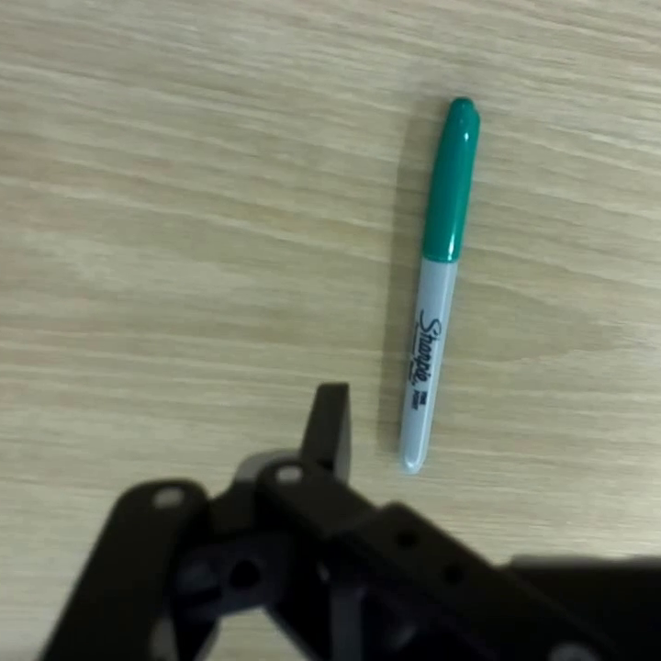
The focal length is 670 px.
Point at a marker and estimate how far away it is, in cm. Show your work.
Position in the image: (437, 285)
Endpoints: (407, 471), (463, 98)
Apparent size = √((463 - 407)² + (471 - 98)²) = 377 px
Actual size ≈ 13.1 cm
Depth = focal length × actual size / apparent size = 670 × 13.1 / 377 = 23.3 cm
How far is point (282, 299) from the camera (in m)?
0.226
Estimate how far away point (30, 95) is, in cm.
19.2
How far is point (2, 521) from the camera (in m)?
0.246
